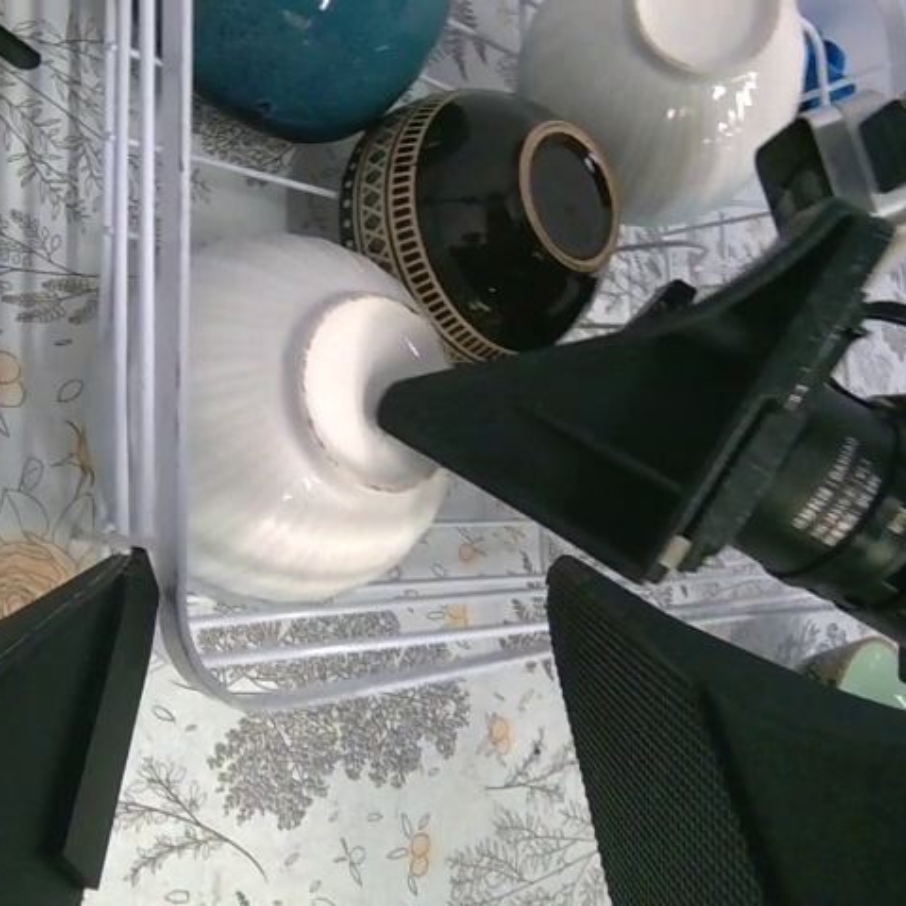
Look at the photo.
left or right the mint green bowl @ (876, 671) ... right
fingertips to the dark brown bowl @ (491, 212) along approach axis ... 15.3 cm
sideways alignment to the dark brown bowl @ (491, 212) ... 4.6 cm right
end effector to the mint green bowl @ (876, 671) axial ... 12.3 cm
